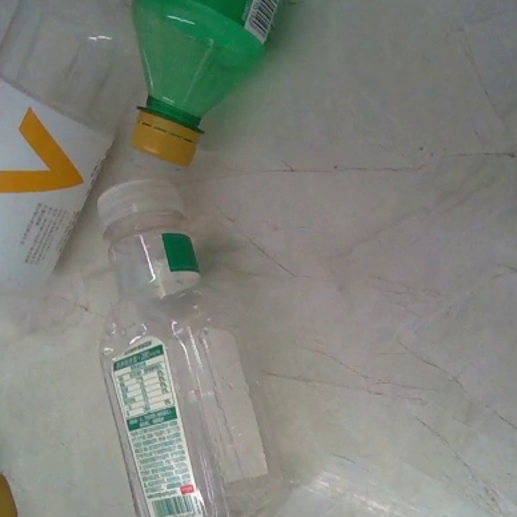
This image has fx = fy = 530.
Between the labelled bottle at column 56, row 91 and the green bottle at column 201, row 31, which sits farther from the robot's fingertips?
the labelled bottle
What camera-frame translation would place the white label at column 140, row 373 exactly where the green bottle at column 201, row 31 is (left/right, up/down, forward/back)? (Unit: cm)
2.6 cm right, 14.1 cm up and 0.3 cm back
